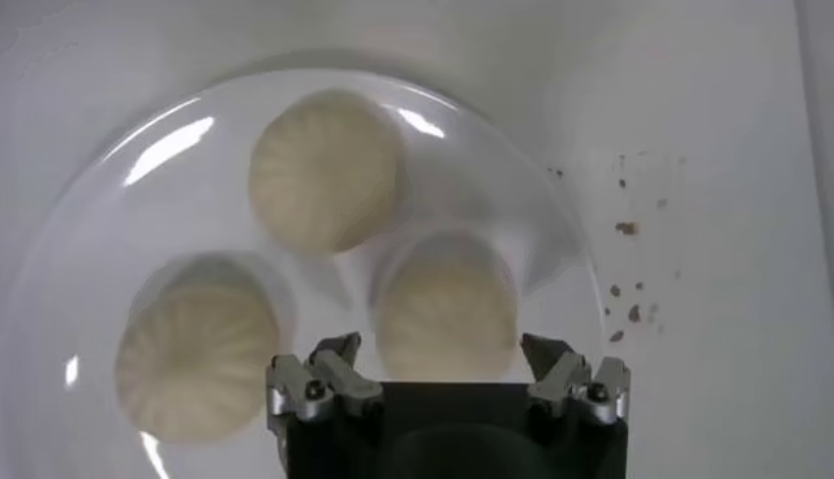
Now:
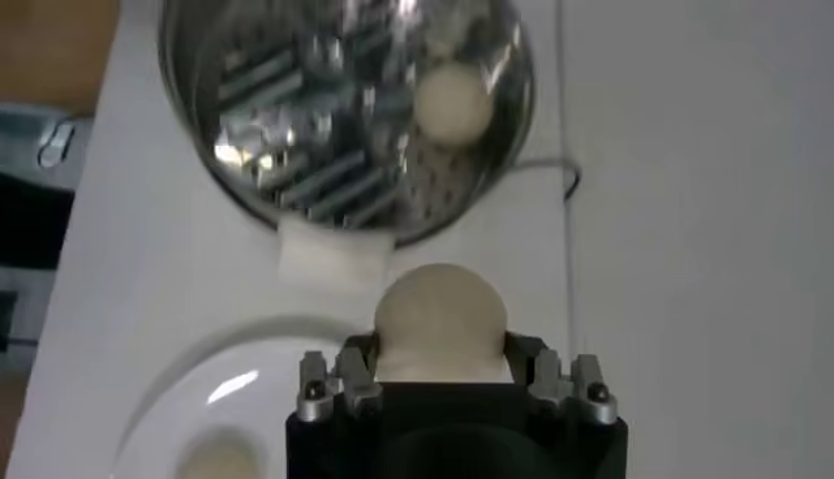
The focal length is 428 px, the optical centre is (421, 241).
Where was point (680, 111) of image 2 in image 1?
out of view
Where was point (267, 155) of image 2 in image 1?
out of view
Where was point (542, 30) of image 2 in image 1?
out of view
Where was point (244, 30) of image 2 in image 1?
out of view
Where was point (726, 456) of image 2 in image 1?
out of view
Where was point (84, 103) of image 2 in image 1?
out of view
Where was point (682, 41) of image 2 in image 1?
out of view
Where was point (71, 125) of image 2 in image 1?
out of view
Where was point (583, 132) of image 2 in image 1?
out of view
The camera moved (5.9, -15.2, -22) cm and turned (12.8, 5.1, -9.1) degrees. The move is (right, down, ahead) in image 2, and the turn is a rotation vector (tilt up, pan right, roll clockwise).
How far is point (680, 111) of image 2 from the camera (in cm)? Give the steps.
Match in image 1: out of view, so can't triangulate
Depth by eye ≈ 68.5 cm
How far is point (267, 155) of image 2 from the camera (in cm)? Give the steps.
Match in image 1: out of view, so can't triangulate
Depth by eye ≈ 37.0 cm
